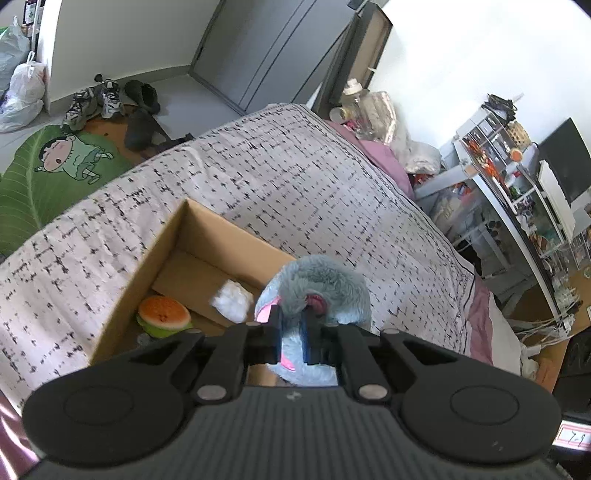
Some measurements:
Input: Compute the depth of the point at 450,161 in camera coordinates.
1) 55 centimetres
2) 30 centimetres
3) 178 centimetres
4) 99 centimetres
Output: 4
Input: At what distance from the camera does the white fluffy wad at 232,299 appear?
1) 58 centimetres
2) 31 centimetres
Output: 2
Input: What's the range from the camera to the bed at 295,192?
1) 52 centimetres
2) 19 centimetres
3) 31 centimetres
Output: 1
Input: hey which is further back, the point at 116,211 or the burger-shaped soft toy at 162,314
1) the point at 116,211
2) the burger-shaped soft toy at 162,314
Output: 1
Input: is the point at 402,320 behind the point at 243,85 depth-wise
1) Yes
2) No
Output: 2
